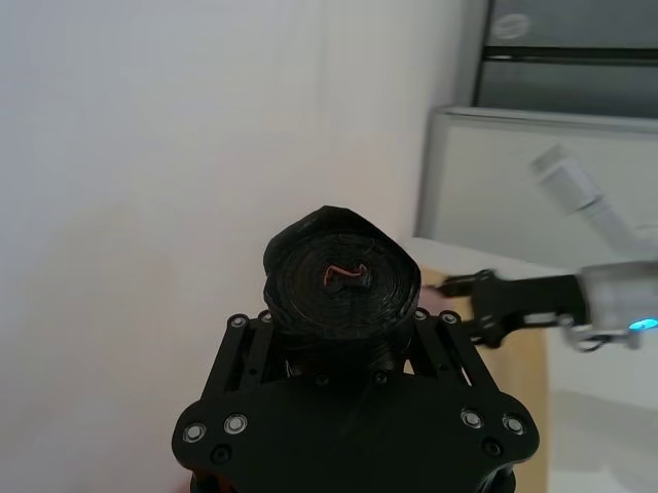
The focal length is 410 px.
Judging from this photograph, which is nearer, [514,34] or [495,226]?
[495,226]

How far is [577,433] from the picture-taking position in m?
0.423

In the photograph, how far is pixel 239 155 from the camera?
11.32 inches

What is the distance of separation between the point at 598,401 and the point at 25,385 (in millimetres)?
543

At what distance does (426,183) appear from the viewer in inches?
31.50

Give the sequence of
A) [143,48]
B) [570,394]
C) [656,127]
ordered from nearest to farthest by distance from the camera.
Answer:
[143,48]
[570,394]
[656,127]

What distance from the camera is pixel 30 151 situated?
0.167 meters

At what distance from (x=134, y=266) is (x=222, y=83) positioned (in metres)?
0.124

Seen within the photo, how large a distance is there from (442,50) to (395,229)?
0.328 m

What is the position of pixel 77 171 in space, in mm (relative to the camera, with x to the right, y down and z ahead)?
(-117, -36, 187)

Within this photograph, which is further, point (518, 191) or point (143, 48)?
point (518, 191)

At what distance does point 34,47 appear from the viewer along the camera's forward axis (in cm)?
15.9

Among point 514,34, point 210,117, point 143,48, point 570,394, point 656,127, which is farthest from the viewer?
point 514,34

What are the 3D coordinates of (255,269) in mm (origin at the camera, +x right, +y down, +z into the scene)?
(-63, 19, 351)

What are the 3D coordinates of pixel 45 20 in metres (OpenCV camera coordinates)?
(-0.112, -0.091, 0.160)

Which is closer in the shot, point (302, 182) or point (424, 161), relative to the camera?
point (302, 182)

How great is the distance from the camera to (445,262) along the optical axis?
0.711 metres

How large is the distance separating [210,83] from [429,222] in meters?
0.654

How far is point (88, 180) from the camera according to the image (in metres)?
0.193

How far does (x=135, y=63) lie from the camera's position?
19.8 cm

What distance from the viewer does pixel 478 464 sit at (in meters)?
0.103

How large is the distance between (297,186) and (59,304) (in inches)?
8.88

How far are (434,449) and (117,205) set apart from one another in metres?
0.190
